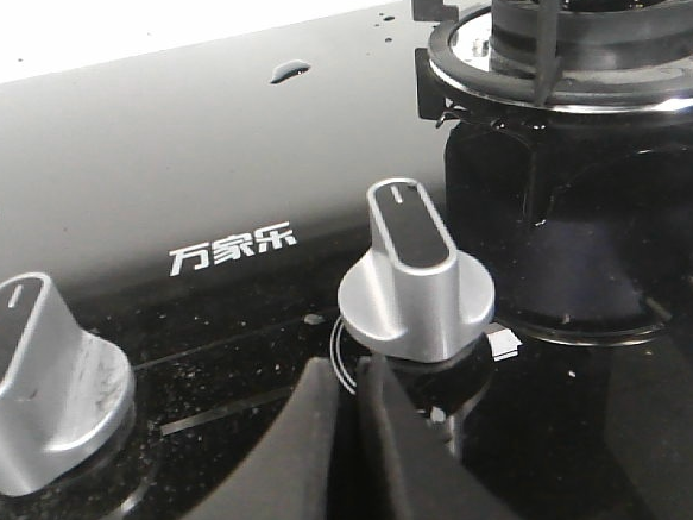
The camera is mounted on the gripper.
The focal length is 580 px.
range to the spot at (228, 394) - 16.5 cm
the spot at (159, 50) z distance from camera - 43.9 cm
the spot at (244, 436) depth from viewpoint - 15.4 cm
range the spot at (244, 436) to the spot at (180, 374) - 3.2 cm
